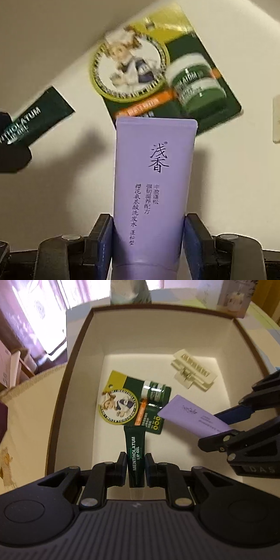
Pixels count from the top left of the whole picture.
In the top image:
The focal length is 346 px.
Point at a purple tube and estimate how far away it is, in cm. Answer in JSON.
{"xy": [152, 181], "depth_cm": 13.7}
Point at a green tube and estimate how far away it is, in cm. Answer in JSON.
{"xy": [32, 121], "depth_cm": 18.7}
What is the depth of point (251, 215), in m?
0.215
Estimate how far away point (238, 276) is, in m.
0.076
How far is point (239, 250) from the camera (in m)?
0.090
